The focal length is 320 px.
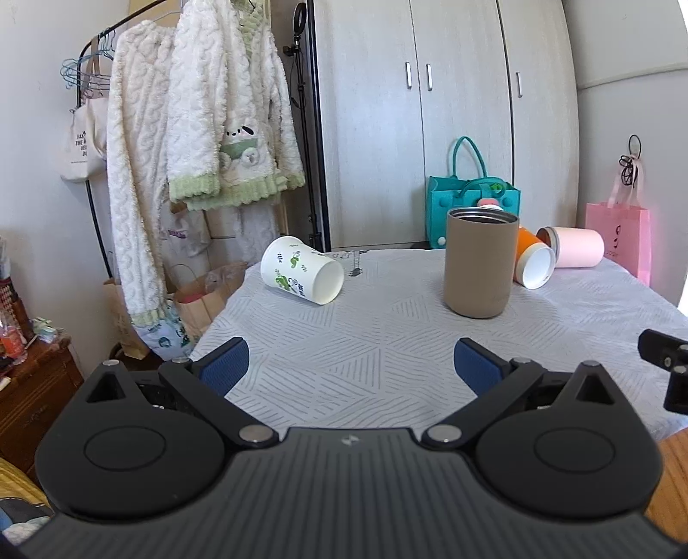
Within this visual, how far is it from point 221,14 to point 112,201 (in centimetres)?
56.4

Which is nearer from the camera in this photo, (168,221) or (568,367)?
(568,367)

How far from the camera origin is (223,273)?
1105 millimetres

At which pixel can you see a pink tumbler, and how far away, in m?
[574,253], 0.390 m

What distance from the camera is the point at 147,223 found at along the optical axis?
78.6 cm

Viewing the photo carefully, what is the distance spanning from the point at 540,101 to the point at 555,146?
0.19m

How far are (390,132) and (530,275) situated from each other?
811 mm

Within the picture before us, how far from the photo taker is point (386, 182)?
3.529ft

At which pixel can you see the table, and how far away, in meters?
(387,344), 0.284 meters

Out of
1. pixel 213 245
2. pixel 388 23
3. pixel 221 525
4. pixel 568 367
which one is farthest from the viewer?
pixel 213 245

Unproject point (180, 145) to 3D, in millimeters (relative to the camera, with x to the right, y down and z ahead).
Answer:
(-366, -263, 601)

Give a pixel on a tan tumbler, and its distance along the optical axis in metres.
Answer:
(480, 262), 0.288 metres

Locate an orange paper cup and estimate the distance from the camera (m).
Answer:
(533, 262), 0.346 m

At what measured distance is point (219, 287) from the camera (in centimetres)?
99.7

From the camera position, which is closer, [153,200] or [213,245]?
[153,200]

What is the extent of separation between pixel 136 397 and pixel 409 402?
190 millimetres

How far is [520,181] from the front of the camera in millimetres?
1068

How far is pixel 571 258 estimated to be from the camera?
0.39 meters

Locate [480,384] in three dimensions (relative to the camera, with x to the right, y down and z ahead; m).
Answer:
(0.051, 0.045, 0.110)

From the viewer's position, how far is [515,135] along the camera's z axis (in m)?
1.01

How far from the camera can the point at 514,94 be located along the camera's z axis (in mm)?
949
